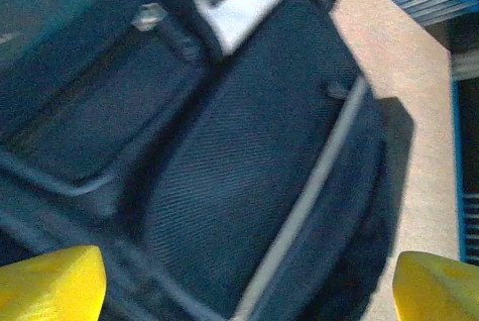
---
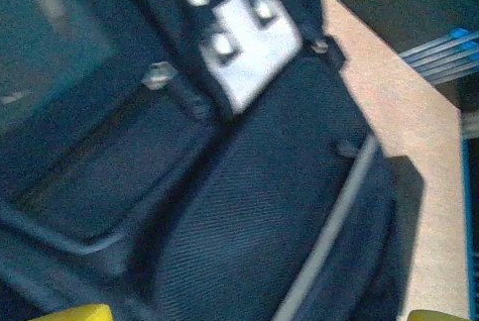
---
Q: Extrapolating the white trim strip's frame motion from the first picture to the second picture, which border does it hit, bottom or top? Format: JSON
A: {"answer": "bottom"}
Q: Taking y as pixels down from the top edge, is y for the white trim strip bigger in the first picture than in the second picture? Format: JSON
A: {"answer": "no"}
